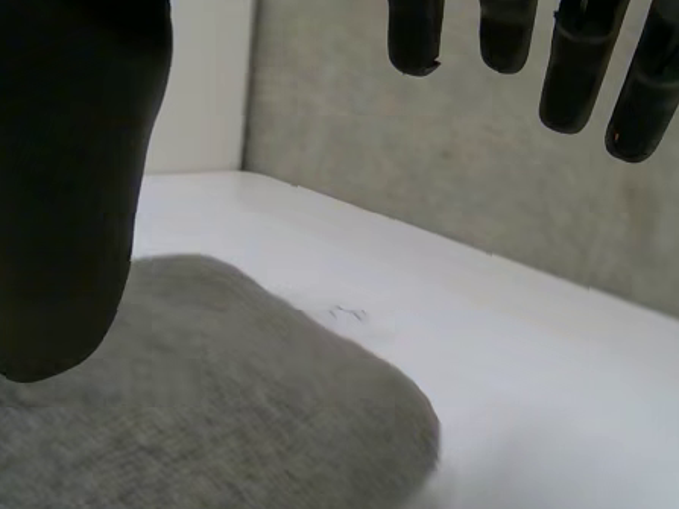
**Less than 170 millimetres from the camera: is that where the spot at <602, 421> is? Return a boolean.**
false

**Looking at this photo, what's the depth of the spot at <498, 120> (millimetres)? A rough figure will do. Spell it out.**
six hundred eighty-nine millimetres

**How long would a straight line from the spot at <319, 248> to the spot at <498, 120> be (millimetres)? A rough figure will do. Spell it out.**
two hundred fifty-six millimetres

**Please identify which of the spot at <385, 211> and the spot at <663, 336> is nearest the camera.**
the spot at <663, 336>

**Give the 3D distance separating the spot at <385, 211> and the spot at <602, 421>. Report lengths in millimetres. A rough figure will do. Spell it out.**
four hundred seventy-three millimetres

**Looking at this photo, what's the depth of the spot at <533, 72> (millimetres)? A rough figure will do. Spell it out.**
six hundred fifty-one millimetres

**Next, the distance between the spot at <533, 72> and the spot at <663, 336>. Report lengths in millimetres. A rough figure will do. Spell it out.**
three hundred fourteen millimetres

